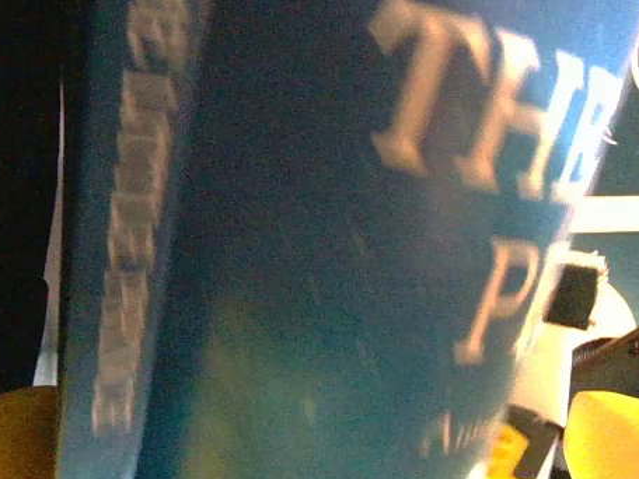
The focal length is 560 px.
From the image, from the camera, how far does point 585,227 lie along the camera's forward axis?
65.8 centimetres

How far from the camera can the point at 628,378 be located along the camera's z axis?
25.3 centimetres

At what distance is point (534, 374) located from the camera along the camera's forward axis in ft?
0.658

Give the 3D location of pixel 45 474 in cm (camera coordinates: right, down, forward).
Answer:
(-4.2, 3.6, 8.6)

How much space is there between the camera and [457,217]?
0.063m

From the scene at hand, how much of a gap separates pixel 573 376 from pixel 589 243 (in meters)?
0.449

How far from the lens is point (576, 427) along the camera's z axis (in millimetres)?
94

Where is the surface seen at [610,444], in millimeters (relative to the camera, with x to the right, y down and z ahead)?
(43, 31, 84)

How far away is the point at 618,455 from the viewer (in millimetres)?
82

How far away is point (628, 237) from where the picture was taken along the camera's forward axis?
2.175 ft

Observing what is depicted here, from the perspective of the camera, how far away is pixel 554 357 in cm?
20.3

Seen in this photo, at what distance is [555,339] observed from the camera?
0.666 feet

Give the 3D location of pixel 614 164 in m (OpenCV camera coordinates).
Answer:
(0.347, -0.088, 0.650)
